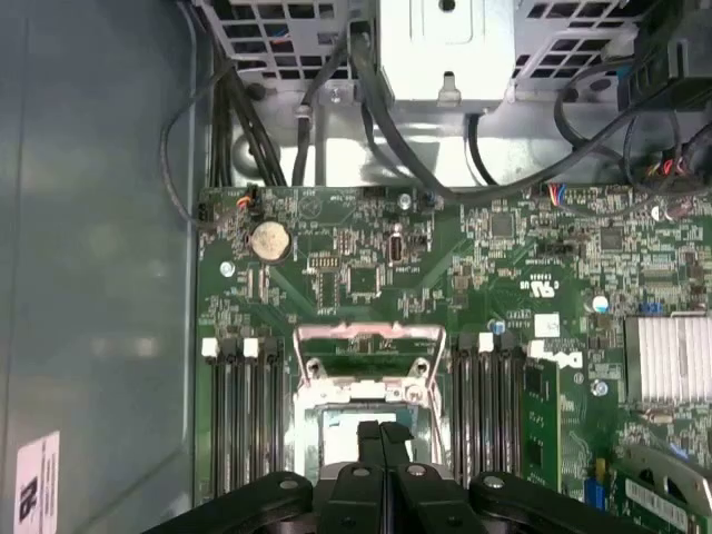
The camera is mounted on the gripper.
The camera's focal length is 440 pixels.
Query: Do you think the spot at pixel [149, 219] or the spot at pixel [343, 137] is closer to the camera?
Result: The spot at pixel [149, 219].
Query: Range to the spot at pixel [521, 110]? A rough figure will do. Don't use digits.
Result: Two hundred fifty-three millimetres.
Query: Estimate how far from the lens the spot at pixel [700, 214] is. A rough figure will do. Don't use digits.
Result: Two hundred thirty-four millimetres.
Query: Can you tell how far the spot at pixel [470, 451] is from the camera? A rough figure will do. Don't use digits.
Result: Two hundred twenty-five millimetres.
